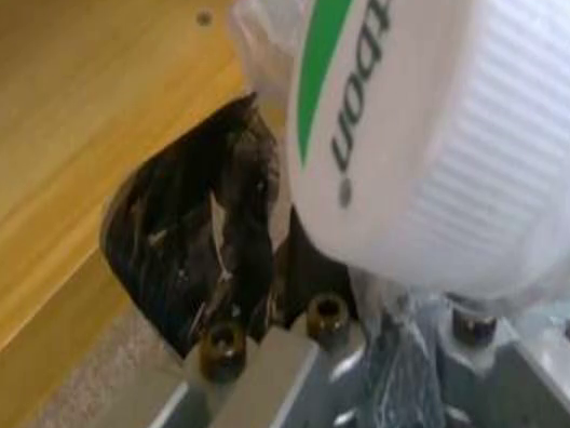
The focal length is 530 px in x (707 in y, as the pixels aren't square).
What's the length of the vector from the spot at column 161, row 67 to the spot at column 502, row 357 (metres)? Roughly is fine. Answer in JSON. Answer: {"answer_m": 0.40}
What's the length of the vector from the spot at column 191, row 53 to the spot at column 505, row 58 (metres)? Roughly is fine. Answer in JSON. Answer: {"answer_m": 0.41}
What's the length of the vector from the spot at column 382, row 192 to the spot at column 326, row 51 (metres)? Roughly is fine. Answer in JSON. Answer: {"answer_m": 0.03}
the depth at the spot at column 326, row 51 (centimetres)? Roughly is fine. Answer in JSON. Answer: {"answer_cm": 11}
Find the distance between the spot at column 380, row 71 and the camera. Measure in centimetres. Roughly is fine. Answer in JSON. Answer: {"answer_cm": 9}
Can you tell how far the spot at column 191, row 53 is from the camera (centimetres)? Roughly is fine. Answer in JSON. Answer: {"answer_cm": 46}
